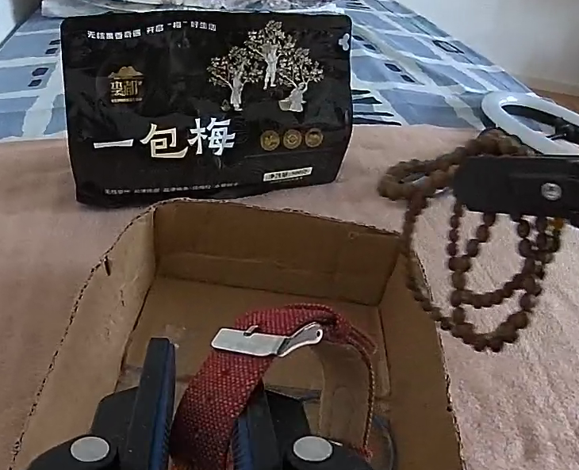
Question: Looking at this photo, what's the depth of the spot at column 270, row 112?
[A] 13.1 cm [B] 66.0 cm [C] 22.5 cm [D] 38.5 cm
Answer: [D]

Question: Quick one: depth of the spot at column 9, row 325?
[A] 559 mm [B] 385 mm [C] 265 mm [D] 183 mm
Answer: [C]

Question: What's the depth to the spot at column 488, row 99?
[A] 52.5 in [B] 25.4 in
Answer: [B]

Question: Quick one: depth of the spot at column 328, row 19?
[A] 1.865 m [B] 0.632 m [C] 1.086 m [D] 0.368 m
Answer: [D]

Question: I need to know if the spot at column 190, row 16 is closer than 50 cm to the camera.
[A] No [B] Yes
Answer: [B]

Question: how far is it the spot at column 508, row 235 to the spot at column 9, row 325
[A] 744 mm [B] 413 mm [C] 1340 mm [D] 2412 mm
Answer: [B]

